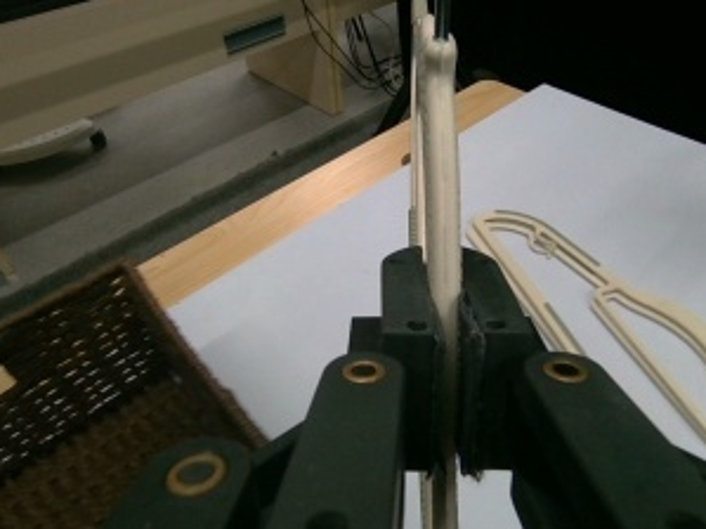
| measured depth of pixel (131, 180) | 1.7 m |
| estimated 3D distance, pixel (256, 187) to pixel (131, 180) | 0.4 m |
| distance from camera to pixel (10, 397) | 0.3 m |
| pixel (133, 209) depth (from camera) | 1.6 m |
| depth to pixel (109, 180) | 1.7 m |
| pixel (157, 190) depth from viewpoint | 1.6 m |
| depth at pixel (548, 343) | 0.4 m |
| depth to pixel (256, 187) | 1.6 m |
